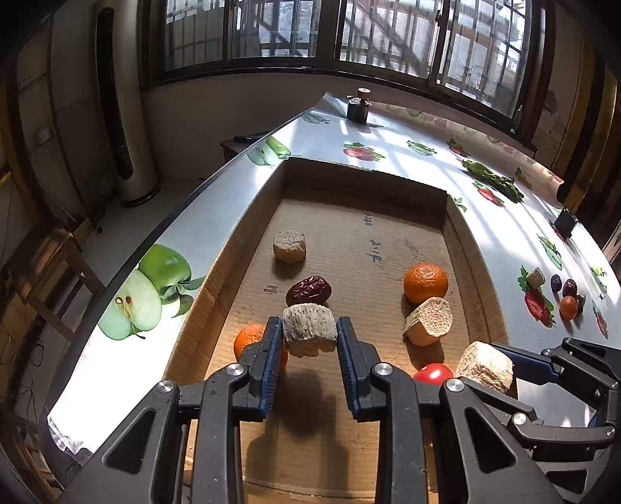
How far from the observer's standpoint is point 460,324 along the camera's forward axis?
166 millimetres

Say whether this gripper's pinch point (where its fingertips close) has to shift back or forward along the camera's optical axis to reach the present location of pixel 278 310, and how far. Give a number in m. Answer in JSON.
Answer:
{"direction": "forward", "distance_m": 0.035}

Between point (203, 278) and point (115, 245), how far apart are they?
5.064 ft

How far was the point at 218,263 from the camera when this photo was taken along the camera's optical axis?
0.147 meters

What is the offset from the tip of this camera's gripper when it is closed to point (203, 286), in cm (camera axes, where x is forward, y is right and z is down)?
(0.2, -6.3, -2.0)

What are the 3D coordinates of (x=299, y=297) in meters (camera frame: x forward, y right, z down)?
(0.154, -0.006, 0.024)

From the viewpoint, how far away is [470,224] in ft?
0.892

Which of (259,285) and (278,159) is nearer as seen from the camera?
(259,285)

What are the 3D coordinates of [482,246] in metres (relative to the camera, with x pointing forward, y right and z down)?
(0.243, 0.218, -0.019)

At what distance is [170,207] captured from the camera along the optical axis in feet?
4.716

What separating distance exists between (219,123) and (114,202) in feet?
3.756

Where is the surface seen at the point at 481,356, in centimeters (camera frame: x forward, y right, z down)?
(9.0, 8.7, 4.8)

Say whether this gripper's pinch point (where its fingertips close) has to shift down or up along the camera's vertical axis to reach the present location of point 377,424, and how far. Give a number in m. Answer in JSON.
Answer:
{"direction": "down", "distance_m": 0.063}

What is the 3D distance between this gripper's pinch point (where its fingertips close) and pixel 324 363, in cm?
3.3

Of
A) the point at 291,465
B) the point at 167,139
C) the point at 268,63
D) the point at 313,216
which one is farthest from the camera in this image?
the point at 167,139

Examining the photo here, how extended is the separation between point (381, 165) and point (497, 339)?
0.313m

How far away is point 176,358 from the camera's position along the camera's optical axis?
0.103 meters

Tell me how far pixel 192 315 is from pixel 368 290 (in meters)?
0.128

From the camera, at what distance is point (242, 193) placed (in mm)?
244

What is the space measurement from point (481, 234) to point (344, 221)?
19.6 centimetres

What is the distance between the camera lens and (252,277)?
0.184 m

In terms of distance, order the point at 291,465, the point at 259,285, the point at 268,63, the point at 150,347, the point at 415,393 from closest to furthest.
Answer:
the point at 415,393 → the point at 291,465 → the point at 150,347 → the point at 259,285 → the point at 268,63

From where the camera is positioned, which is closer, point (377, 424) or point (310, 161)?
point (377, 424)

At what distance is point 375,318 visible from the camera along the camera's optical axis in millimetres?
165

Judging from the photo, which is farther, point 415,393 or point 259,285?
point 259,285

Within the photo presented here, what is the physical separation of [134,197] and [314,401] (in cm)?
191.9

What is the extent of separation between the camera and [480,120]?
2.896 feet
